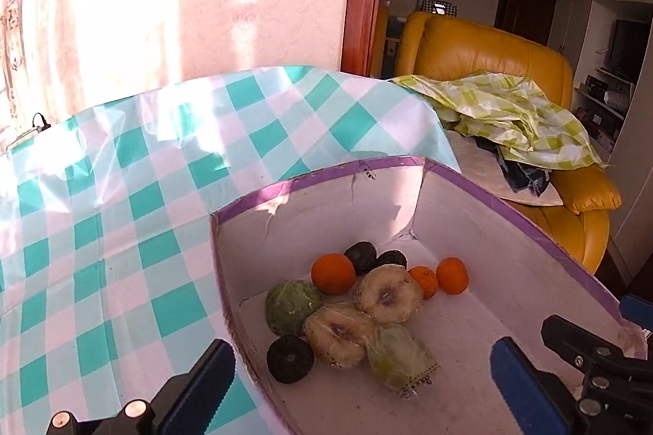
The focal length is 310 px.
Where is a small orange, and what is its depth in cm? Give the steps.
Pixel: (454, 279)
Edge pixels: (448, 257), (457, 294)
Span in pixels = sqrt((457 - 448)**2 + (294 - 257)**2) = 38 px
True span ~ 4.1 cm
Distance from the camera = focal length * true span / span in pixels = 310 * 4.1 / 38 = 33.4 cm
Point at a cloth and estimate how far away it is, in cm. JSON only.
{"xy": [505, 109], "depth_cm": 91.3}
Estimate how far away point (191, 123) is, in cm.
43.7
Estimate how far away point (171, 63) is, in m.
0.68
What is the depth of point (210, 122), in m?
0.45
